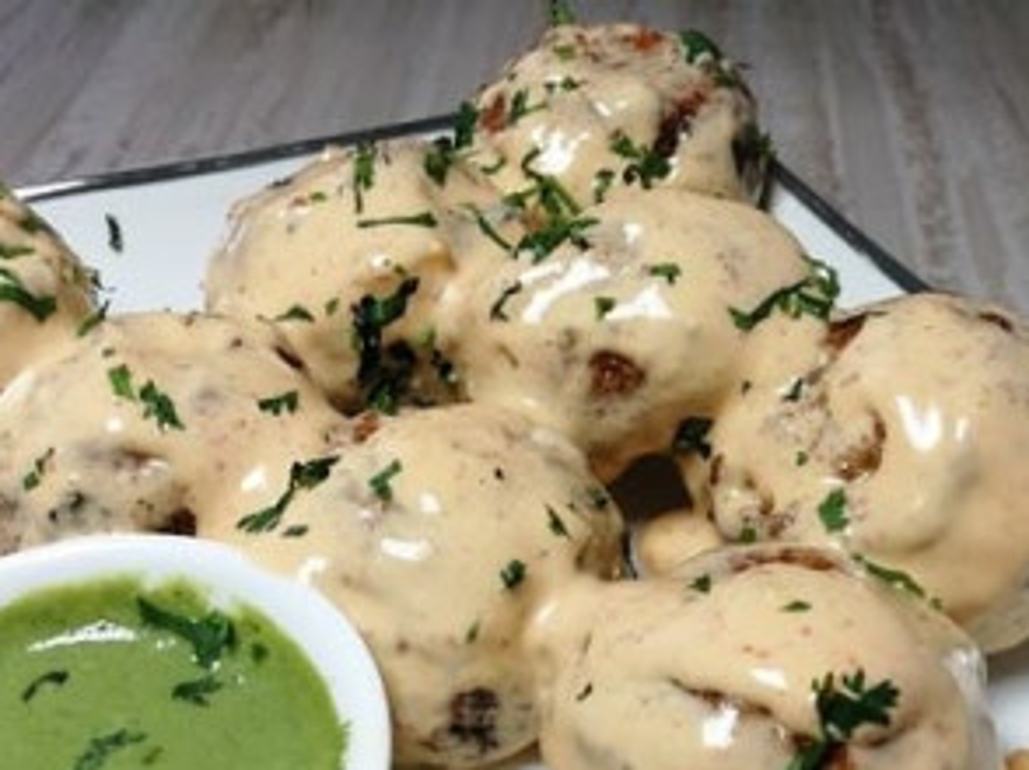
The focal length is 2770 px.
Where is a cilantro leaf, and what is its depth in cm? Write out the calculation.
Position in the image: (194, 631)
Opposite edges: (138, 607), (232, 645)
Span in the image = √((232 − 138)² + (645 − 607)²) = 101 px
Actual span ≈ 1.1 cm
Depth = focal length × actual span / span in the image = 2770 × 1.1 / 101 = 30.2 cm
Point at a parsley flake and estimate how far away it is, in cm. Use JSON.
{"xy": [838, 722], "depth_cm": 27.7}
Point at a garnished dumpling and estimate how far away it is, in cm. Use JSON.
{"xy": [771, 750], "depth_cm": 27.8}
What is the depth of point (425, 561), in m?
0.31
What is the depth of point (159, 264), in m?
0.41
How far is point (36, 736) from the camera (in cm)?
29.7
